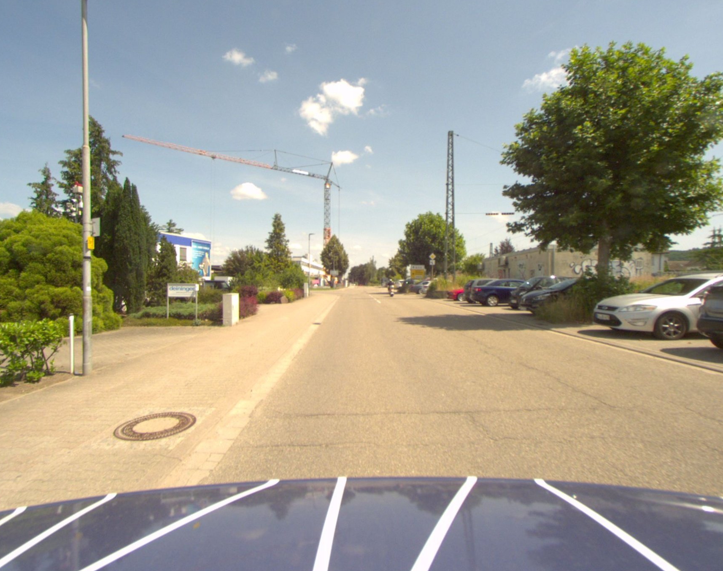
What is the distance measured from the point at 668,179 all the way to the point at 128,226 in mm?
17686

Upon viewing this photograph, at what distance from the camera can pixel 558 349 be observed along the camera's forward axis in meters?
8.81

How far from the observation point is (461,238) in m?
44.2

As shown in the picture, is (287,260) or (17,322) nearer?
(17,322)

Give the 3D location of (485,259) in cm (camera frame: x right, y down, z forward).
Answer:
(1225, -255, 3913)

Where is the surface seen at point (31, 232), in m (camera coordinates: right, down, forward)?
(-9.72, -1.56, 10.80)

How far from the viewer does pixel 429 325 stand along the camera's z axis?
13758mm

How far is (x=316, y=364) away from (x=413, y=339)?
365 cm

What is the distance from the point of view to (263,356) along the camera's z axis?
8.24 metres

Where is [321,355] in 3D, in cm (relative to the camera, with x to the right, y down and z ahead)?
(-92, 157, 855)

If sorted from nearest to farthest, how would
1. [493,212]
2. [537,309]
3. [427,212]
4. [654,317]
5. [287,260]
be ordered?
[654,317] → [537,309] → [493,212] → [287,260] → [427,212]

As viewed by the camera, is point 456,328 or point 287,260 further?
point 287,260

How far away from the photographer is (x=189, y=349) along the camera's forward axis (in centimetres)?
923

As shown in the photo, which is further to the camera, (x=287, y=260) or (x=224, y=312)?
(x=287, y=260)

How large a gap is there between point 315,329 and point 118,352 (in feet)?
19.5

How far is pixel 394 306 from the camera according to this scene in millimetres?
22869

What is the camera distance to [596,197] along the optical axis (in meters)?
11.8

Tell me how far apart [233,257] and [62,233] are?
31735 millimetres

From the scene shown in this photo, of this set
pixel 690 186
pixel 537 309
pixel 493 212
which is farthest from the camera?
pixel 493 212

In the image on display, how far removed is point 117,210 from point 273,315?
7729 mm

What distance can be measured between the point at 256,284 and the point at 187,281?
16.4 m

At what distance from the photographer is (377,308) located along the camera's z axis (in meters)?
21.5

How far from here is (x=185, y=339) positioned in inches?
434
